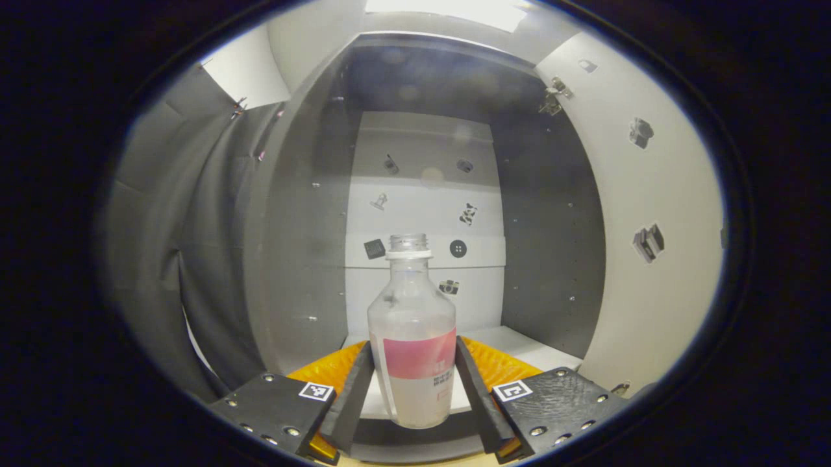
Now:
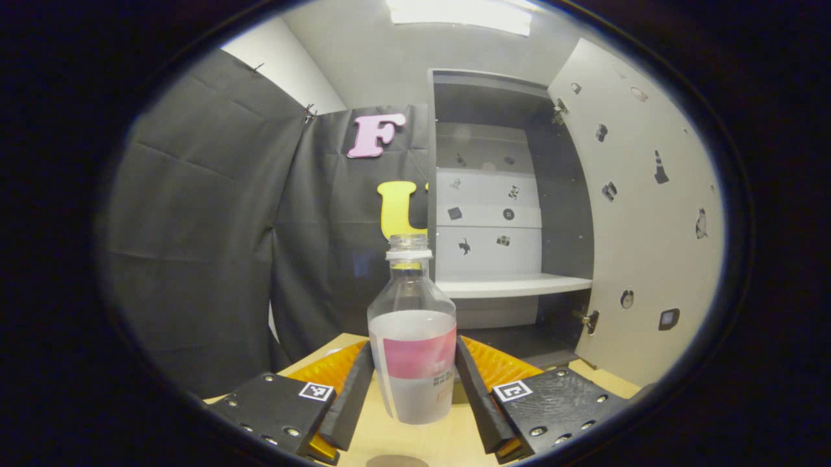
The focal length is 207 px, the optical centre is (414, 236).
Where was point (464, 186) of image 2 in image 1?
[392, 205]
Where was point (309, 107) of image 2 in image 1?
[240, 102]
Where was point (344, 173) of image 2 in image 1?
[251, 182]
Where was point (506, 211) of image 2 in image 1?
[455, 244]
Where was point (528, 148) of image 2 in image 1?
[493, 149]
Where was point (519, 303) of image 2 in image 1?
hidden
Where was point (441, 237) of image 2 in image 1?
[352, 283]
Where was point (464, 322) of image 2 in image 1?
hidden
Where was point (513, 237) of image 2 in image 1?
[463, 281]
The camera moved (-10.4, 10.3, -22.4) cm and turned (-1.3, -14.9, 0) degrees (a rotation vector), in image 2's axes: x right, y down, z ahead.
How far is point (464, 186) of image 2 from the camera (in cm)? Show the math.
Match in image 1: (392, 205)
Lens distortion: too large to triangulate
Depth ≈ 67.1 cm
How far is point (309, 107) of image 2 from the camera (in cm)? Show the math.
Match in image 1: (240, 102)
Lens distortion: too large to triangulate
Depth ≈ 102.5 cm
